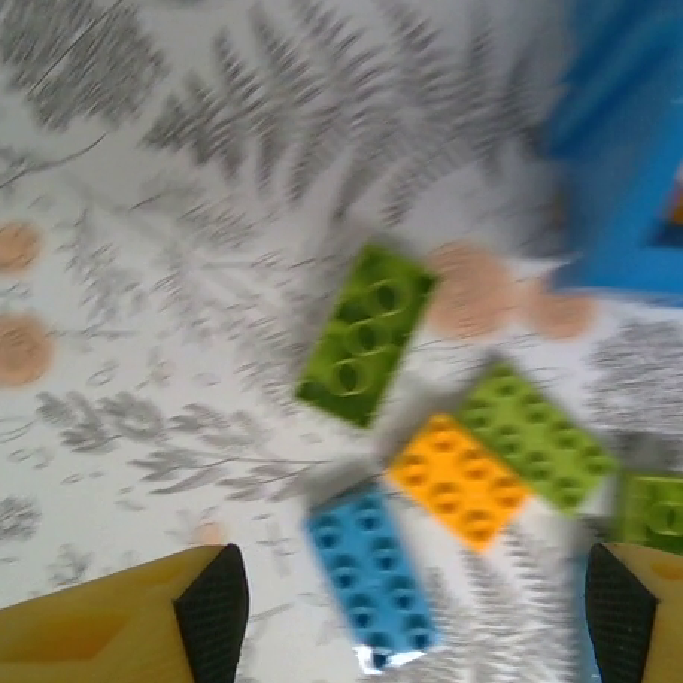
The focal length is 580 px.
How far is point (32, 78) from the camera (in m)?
0.22
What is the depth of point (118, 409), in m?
0.23
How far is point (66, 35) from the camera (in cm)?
22.3
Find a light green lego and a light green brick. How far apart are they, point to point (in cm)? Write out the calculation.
Light green lego: pixel (564, 463), depth ~ 23.0 cm
Light green brick: pixel (662, 507), depth ~ 22.3 cm
Offset in the image plane ~ 4.0 cm
Depth offset = 23.0 - 22.3 = 0.7 cm
Total distance = sqrt(offset in the image plane**2 + depth offset**2) = sqrt(4.0**2 + 0.7**2) = 4.1 cm
